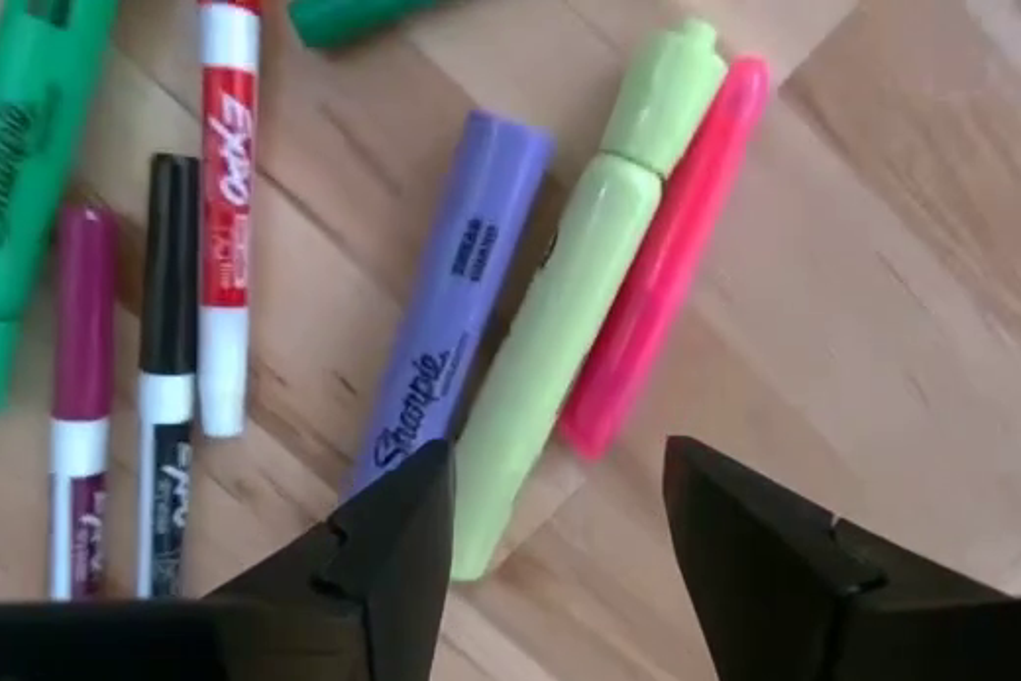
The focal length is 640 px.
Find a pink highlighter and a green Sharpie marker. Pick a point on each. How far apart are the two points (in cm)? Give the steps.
Pink highlighter: at (664, 256), depth ~ 13.0 cm
Green Sharpie marker: at (0, 207), depth ~ 12.7 cm
Difference in the image plane ~ 13.4 cm
Depth difference = 13.0 - 12.7 = 0.3 cm
Distance = sqrt(difference in the image plane**2 + depth difference**2) = sqrt(13.4**2 + 0.3**2) = 13.4 cm
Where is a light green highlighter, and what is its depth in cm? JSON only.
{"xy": [578, 295], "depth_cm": 12.6}
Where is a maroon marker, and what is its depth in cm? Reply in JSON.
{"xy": [79, 393], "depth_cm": 13.8}
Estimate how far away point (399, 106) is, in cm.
13.5
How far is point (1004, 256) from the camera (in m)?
0.136
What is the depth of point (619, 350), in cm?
13.3
